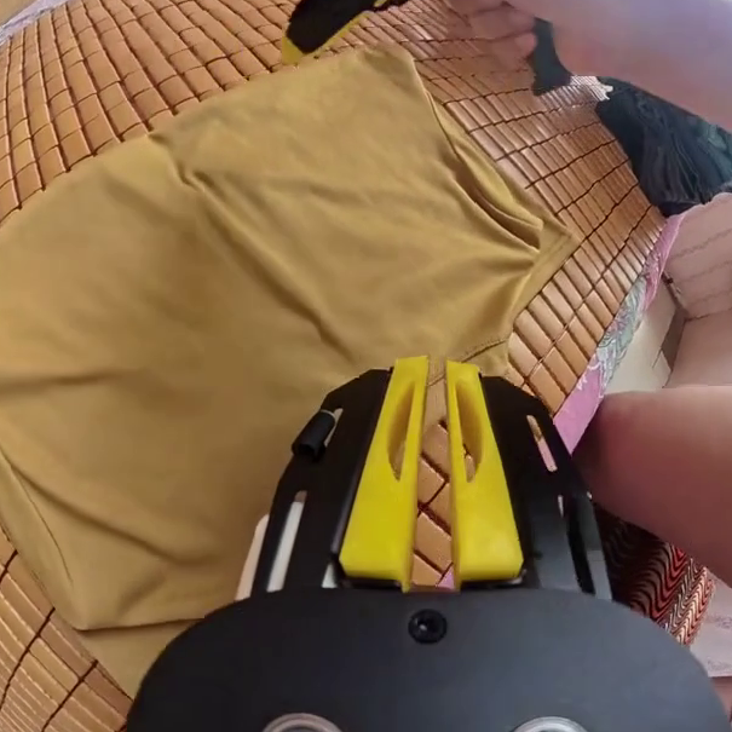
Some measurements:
foreground pick, the spot at (595, 178) vs the spot at (539, 265): spot at (539, 265)
depth at the spot at (352, 543) (mm): 67
the spot at (427, 98) distance from lens (mm): 271
the spot at (178, 301)-the spot at (207, 564) closer to camera: spot at (207, 564)
the spot at (586, 176) distance to camera (mm): 341
